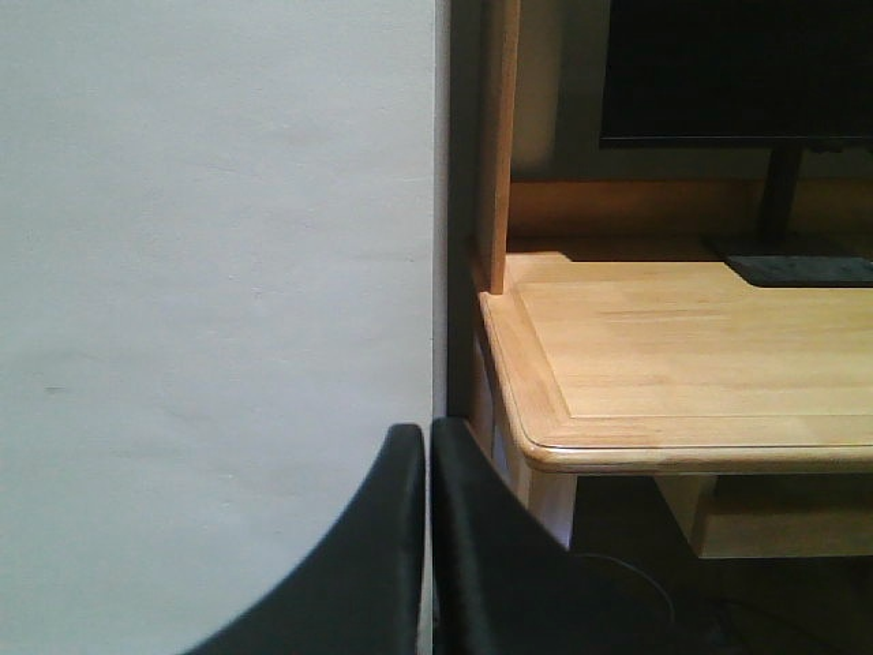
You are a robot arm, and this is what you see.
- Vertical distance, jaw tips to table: 22 cm
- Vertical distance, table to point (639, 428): 0 cm
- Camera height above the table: 30 cm
